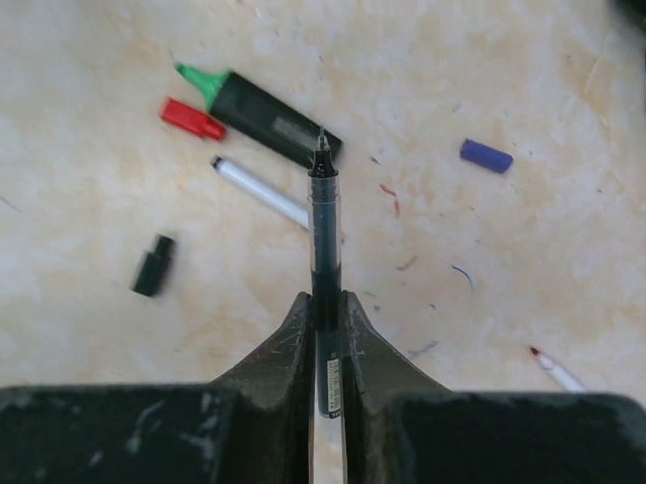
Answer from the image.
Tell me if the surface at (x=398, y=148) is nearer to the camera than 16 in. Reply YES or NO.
YES.
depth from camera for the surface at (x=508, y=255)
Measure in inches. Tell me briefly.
It's about 10.7 in away.
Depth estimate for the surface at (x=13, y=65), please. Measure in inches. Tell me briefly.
Approximately 9.5 in.
